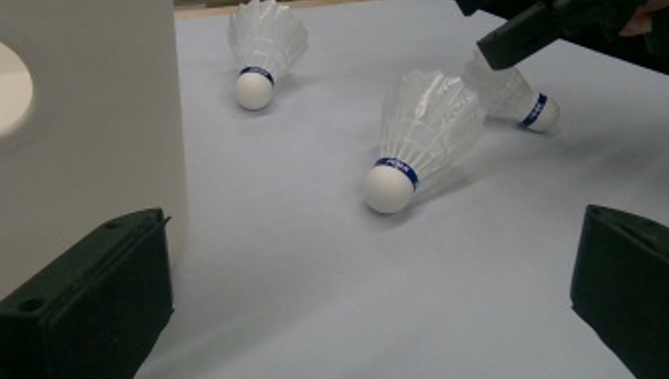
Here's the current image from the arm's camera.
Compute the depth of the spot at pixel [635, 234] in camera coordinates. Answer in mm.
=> 79
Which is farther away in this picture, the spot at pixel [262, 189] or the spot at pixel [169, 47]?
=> spot at pixel [262, 189]
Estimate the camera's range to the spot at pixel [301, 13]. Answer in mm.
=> 509
